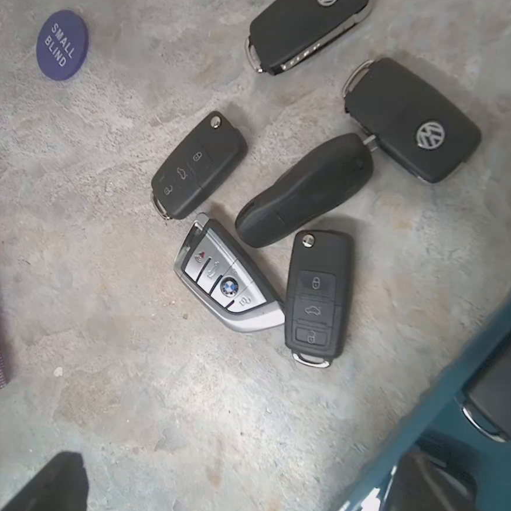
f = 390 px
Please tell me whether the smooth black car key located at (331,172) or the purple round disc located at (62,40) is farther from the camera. Farther: the purple round disc
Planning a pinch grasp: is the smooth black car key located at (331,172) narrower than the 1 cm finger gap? No
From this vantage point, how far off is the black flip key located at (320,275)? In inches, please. I'd estimate 8.4 in.
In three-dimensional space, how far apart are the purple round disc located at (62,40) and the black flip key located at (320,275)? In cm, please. roughly 26.3 cm
